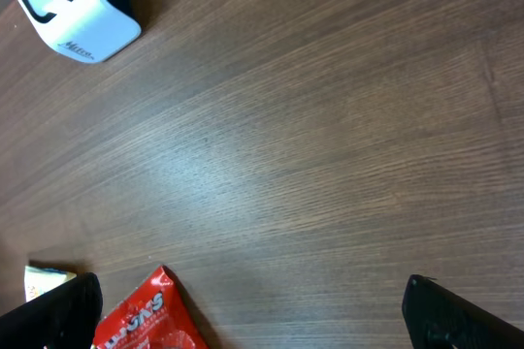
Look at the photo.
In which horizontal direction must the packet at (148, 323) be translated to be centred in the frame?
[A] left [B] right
[B] right
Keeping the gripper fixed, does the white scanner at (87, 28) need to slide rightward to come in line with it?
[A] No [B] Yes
[B] Yes
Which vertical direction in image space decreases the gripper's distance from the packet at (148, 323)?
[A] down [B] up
[A] down
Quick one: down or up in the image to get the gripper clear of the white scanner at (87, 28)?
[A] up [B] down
[B] down
